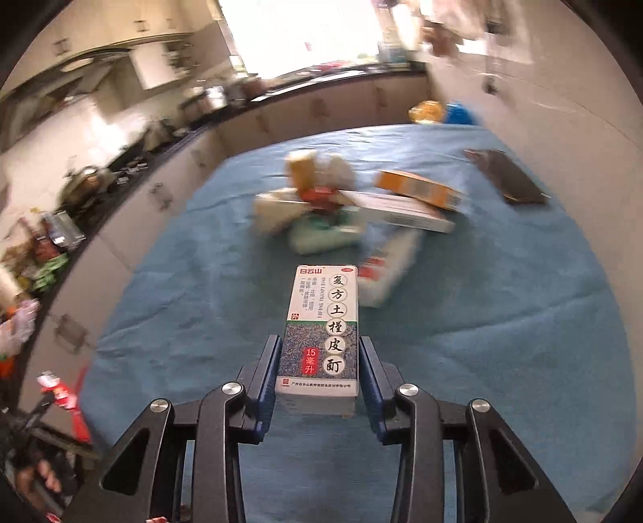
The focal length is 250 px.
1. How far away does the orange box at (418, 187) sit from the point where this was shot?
Around 247 mm
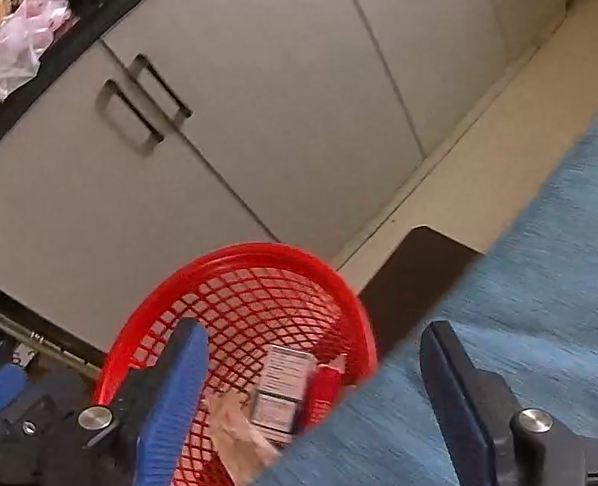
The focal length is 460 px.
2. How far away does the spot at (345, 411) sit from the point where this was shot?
Around 148 mm
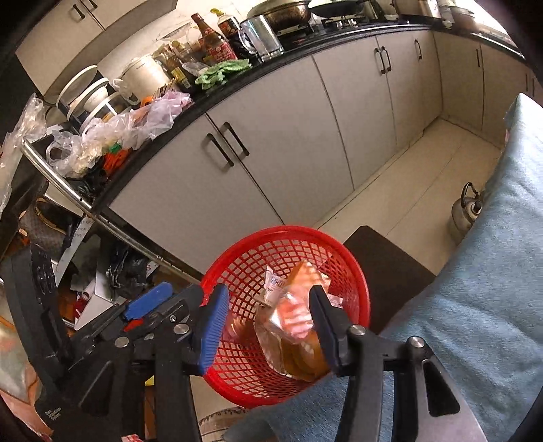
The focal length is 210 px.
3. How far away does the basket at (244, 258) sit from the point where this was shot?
Around 279 mm
